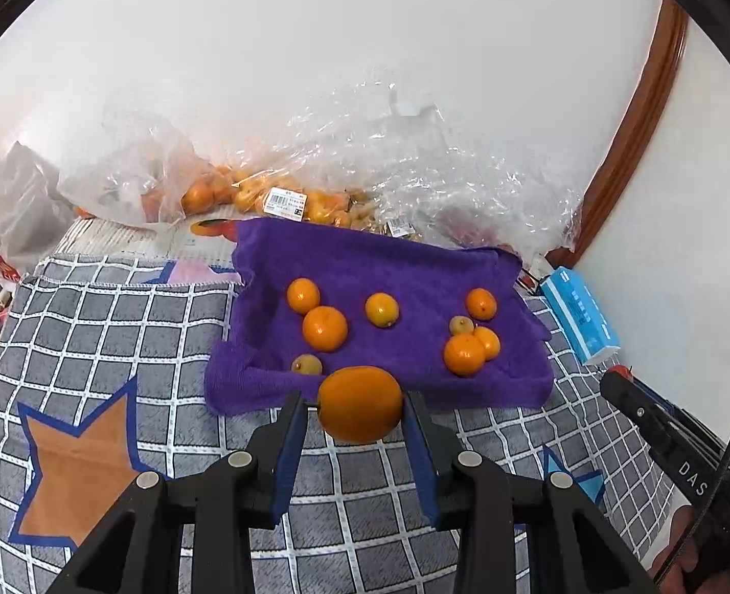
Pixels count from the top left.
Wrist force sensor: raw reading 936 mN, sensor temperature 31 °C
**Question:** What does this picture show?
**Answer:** A robot gripper holds an orange fruit above a grey checked cloth, with more fruit on a purple towel and plastic bags behind it.

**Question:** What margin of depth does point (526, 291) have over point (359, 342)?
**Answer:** 16.8 cm.

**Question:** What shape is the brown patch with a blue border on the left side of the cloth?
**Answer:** It is shaped like a star.

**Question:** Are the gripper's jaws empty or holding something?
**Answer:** Holding something

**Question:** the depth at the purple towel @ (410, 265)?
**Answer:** 40.7 cm.

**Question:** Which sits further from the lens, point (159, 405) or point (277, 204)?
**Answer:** Point (277, 204).

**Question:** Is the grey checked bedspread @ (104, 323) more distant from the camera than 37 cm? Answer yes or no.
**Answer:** No.

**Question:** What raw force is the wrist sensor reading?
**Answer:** 936 mN

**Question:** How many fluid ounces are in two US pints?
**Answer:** There are 32 US fluid ounces in two US pints.

